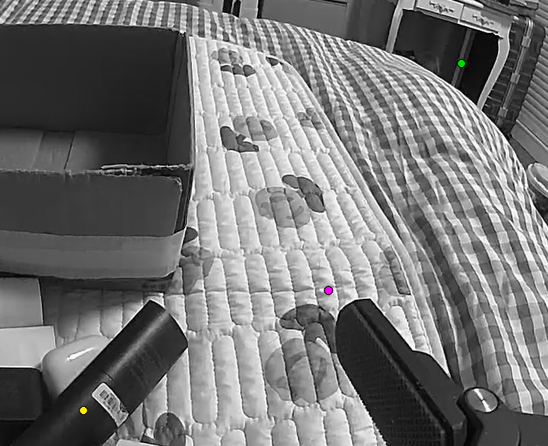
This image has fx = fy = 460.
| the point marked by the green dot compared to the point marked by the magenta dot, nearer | The point marked by the magenta dot |
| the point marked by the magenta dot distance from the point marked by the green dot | 256.7 centimeters |
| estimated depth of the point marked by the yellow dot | 20.8 centimeters |
